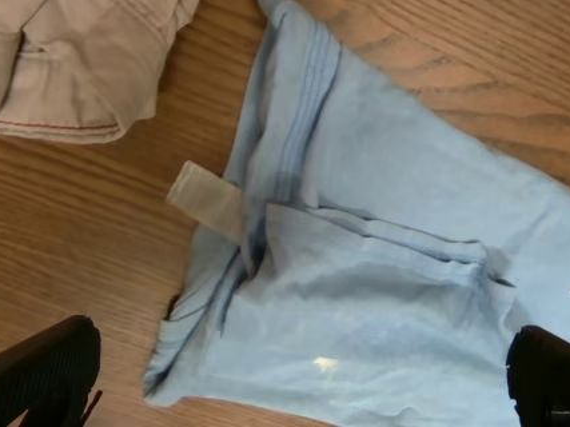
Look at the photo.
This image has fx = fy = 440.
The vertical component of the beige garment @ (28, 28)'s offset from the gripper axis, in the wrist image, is 5.5 cm up.
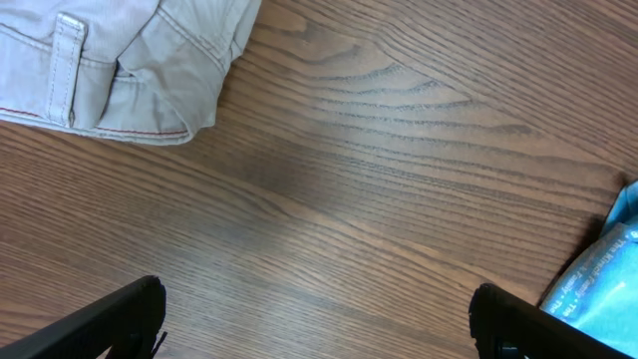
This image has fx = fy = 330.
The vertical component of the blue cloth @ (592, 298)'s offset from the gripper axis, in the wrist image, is 13.1 cm down.
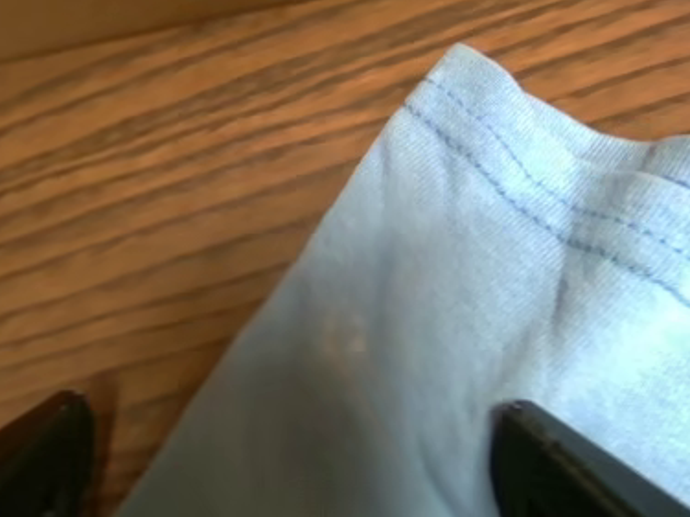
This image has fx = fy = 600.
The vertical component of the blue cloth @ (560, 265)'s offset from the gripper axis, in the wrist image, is 1.6 cm up.
